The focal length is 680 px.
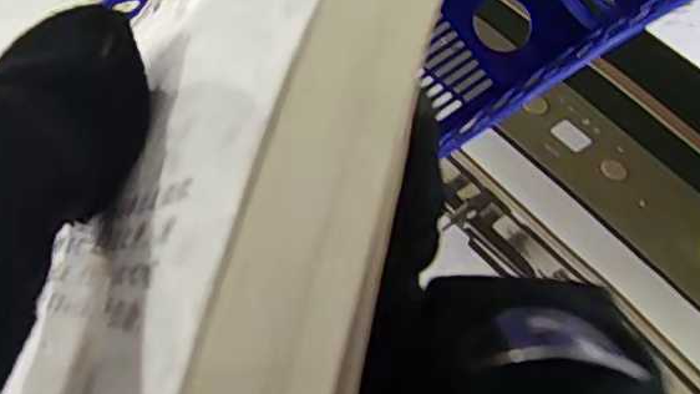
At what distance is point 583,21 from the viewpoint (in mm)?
481

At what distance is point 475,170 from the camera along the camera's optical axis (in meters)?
0.595

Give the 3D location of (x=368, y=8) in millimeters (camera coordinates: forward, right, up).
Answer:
(78, 1, 21)

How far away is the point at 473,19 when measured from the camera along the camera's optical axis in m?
0.495

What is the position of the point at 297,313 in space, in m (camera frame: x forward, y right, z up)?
(0.067, -0.005, -0.011)

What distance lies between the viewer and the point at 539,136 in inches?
24.17

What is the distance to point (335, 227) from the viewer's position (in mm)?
71

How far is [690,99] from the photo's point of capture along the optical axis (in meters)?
0.641

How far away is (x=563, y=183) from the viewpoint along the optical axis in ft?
1.941

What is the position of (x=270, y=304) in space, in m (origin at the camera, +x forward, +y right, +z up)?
(0.066, -0.008, -0.010)

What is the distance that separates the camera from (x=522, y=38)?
0.493 metres

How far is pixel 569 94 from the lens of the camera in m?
0.638
